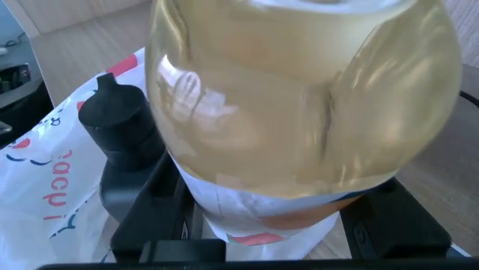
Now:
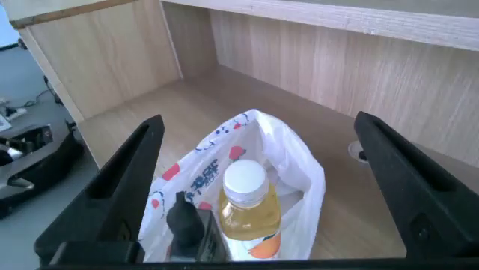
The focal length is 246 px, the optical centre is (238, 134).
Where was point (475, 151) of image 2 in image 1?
out of view
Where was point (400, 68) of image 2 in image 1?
out of view
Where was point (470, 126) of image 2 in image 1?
out of view
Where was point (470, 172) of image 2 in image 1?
out of view
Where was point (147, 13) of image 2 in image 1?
out of view
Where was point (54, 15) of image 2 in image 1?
out of view
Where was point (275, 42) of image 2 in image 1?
out of view
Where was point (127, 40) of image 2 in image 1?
out of view
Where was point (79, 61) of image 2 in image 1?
out of view
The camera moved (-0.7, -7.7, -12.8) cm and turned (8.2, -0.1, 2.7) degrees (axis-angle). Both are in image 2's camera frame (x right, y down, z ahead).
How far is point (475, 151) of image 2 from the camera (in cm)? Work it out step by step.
In image 1: out of view, so can't triangulate
Depth ~ 39.0 cm
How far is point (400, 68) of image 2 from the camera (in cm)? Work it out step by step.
In image 1: out of view, so can't triangulate
Depth ~ 42.4 cm
